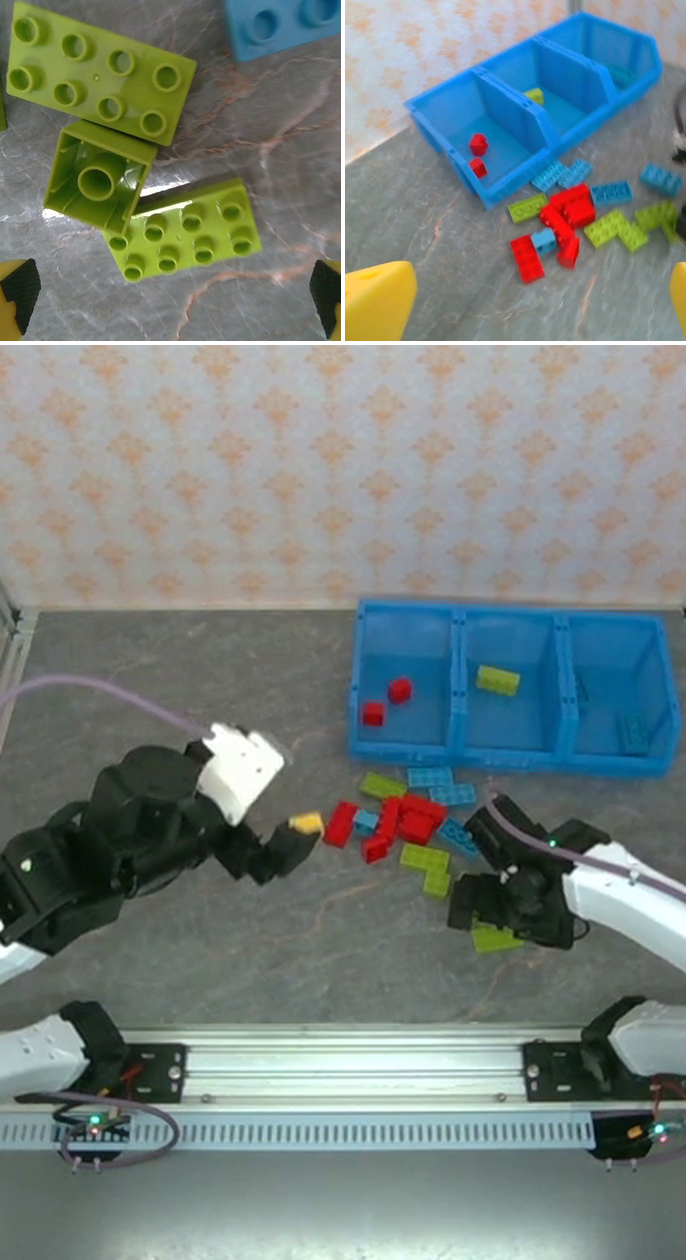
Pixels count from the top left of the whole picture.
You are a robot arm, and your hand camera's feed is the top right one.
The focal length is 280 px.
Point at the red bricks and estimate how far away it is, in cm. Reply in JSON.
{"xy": [567, 213], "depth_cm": 42.5}
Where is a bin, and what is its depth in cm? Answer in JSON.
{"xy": [513, 106], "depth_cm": 48.6}
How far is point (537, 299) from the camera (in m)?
0.38
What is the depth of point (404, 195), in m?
0.51
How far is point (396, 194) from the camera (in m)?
0.52
